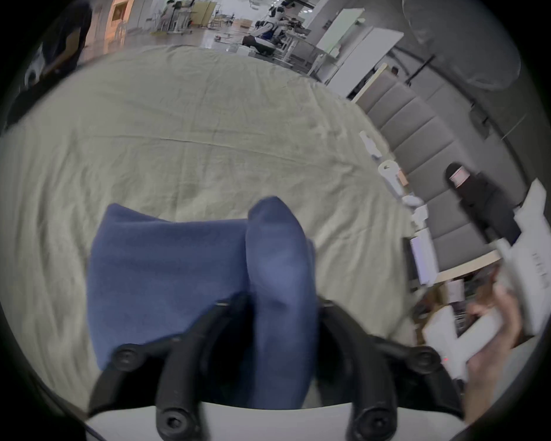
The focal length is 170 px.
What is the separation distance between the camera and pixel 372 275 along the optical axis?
0.845 ft

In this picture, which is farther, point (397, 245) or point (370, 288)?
point (397, 245)

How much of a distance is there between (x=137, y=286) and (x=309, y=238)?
0.20 m

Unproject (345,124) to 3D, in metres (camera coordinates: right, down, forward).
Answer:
(0.248, -0.342, 0.499)

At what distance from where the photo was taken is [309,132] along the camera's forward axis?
1.133 ft

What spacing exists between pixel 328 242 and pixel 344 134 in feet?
1.28

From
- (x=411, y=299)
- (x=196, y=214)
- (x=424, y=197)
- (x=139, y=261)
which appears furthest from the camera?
(x=424, y=197)

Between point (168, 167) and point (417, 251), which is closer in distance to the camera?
point (168, 167)

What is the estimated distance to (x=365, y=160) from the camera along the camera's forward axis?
1.425 feet

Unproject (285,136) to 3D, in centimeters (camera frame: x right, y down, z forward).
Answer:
(1.8, -15.9, 29.4)

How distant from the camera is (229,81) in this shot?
0.31 m

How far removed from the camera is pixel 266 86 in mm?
375

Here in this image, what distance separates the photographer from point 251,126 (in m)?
0.26

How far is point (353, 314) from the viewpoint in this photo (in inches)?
8.26

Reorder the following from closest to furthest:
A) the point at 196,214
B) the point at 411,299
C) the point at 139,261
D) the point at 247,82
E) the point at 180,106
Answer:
the point at 139,261
the point at 196,214
the point at 180,106
the point at 411,299
the point at 247,82

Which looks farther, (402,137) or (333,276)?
(402,137)

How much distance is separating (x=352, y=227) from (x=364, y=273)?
82mm

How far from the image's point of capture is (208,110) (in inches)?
9.34

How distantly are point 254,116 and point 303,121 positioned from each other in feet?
0.46

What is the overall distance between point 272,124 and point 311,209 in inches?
7.42

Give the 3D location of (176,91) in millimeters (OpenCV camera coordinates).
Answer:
(-194, -252, 226)

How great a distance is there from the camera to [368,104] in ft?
2.46

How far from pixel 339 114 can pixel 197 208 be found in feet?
2.07
